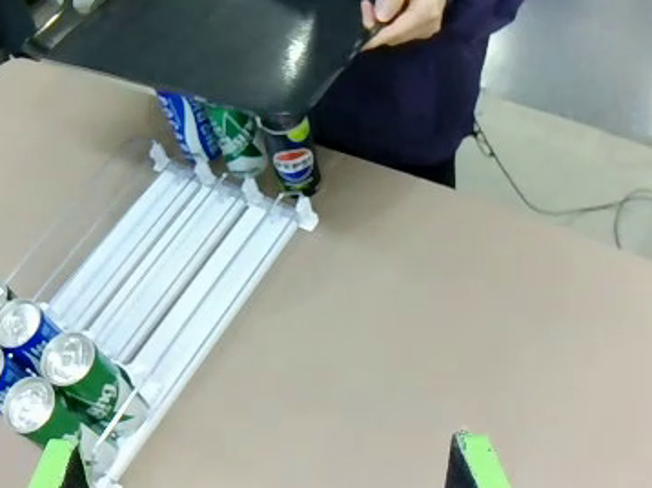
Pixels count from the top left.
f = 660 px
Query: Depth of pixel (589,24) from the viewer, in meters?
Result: I'd estimate 2.188 meters.
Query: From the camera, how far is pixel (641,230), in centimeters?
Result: I'd estimate 168.5 centimeters.
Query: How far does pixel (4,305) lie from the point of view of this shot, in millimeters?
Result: Pixel (4,305) sits about 601 millimeters away.
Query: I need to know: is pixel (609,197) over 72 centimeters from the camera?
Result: Yes
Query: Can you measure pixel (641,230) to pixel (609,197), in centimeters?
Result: About 13.8 centimeters.
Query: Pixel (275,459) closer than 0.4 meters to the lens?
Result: No
